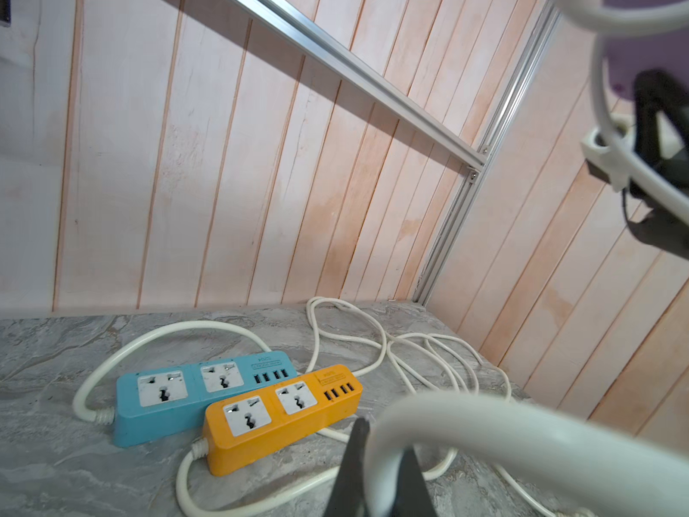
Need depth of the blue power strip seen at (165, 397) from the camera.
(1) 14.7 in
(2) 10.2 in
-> (2)
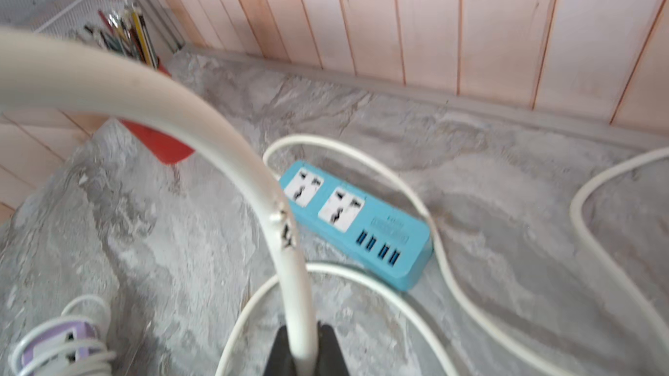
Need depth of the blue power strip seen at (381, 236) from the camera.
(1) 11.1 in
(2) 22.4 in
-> (1)
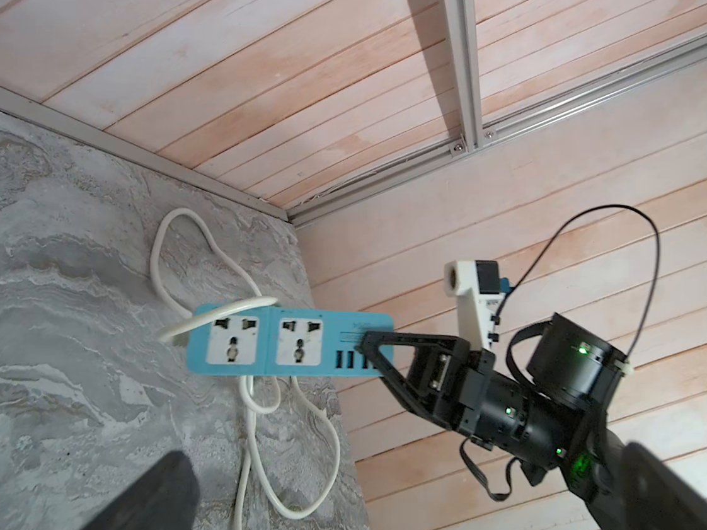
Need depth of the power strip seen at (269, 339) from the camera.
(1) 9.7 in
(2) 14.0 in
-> (2)
